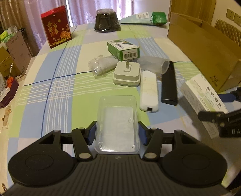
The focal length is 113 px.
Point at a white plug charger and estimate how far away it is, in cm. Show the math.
Pixel: (127, 74)
Opposite edges: (125, 85), (128, 61)
Apparent span = sqrt((128 - 125)^2 + (85 - 61)^2) = 24 px
Physical span ≈ 5.5 cm
Distance from the camera = focal length * physical span / apparent span = 113 * 5.5 / 24 = 25.9 cm
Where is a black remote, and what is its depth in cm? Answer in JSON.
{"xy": [168, 84], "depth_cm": 24.2}
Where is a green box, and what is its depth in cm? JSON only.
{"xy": [123, 50], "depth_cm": 25.4}
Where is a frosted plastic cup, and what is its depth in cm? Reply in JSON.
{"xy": [153, 66], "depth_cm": 25.7}
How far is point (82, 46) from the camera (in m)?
0.376
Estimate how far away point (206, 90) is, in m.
0.169
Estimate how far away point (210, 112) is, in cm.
13.3
